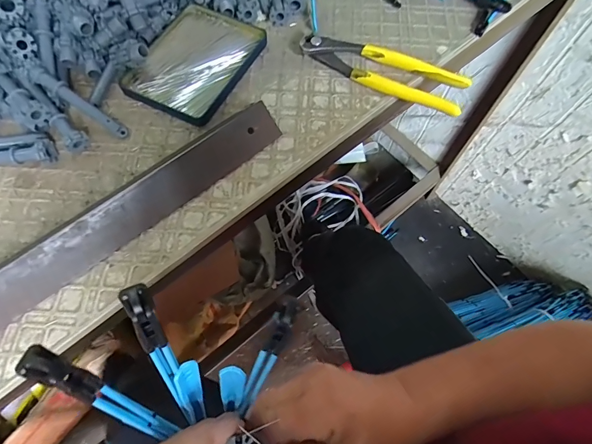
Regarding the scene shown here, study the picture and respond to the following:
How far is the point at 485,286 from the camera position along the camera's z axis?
103.7 cm

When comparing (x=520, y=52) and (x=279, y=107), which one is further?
(x=520, y=52)

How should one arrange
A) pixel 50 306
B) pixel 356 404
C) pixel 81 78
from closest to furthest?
pixel 356 404 → pixel 50 306 → pixel 81 78

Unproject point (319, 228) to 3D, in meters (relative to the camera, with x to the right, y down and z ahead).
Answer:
(0.063, 0.018, 0.973)

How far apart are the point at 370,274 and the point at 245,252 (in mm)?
576

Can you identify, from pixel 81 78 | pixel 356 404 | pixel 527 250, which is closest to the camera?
pixel 356 404

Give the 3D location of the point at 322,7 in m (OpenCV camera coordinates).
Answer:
(0.030, -0.240, 0.412)

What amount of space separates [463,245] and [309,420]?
106.8cm

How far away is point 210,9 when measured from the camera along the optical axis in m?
0.393

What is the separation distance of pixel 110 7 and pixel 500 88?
79.8 centimetres

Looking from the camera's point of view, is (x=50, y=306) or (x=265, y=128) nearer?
(x=50, y=306)

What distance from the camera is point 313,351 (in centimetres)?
101.2

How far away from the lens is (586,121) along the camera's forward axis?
711 millimetres

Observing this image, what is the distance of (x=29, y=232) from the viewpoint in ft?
0.980

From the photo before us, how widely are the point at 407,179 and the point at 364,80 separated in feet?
2.951

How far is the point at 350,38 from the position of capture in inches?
15.31

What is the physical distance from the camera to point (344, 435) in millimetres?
212

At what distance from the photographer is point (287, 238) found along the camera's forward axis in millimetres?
1064

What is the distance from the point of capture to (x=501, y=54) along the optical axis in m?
0.771

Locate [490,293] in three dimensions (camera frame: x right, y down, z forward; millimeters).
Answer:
(518, 190, 981)

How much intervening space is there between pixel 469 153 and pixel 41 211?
0.993m

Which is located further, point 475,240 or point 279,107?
point 475,240

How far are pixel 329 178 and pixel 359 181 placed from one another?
0.367 feet
